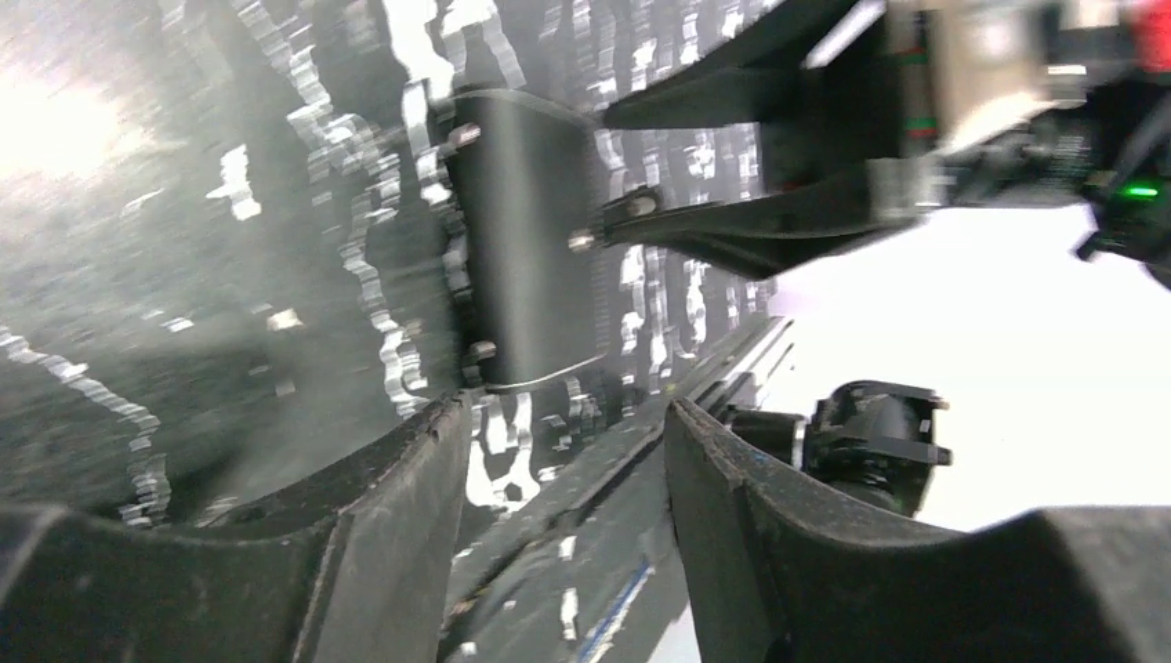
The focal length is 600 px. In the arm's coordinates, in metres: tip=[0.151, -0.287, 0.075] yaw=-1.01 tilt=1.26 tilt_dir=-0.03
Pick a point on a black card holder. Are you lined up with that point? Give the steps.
Black card holder: pixel (522, 158)
Going straight down, the gripper lands at: (378, 398)
Gap right in the image ≈ 0.041 m
Gap up in the image ≈ 0.083 m
Image right, in the arm's axes = (cos(yaw), sin(yaw)) = (cos(-1.01), sin(-1.01)) = (0.532, -0.847)
Image up, in the arm's axes = (-sin(yaw), cos(yaw)) = (0.847, 0.532)
Move = gap right × image right + gap up × image up = 0.041 × (0.532, -0.847) + 0.083 × (0.847, 0.532) = (0.092, 0.009) m
Target = tip + move = (0.151, -0.287) + (0.092, 0.009) = (0.243, -0.278) m
Distance to move = √(0.092² + 0.009²) = 0.092 m
Lined up (within 0.02 m)? 0.092 ≥ 0.02, so no
